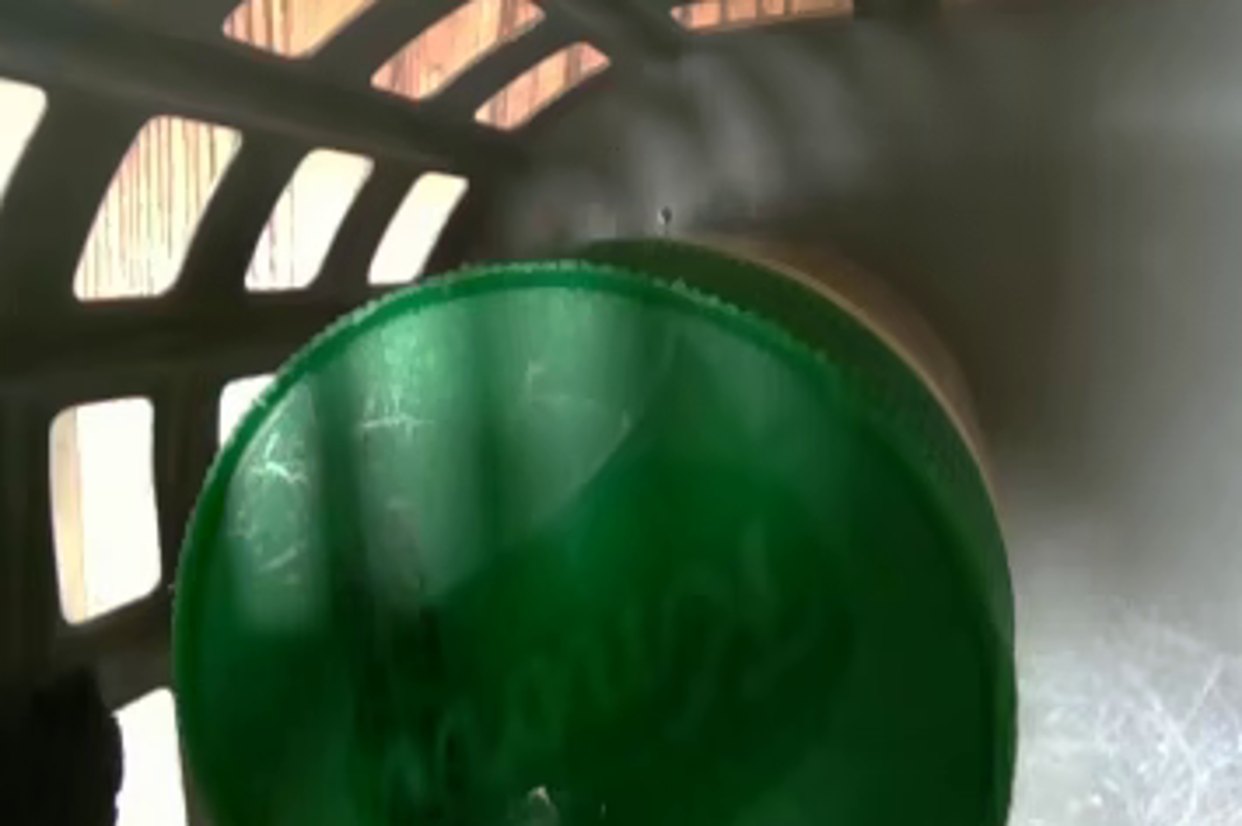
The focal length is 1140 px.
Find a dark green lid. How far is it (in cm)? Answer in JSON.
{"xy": [600, 691], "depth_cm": 8.6}
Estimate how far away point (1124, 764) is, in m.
0.16
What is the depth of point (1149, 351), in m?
0.15
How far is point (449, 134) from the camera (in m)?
0.14
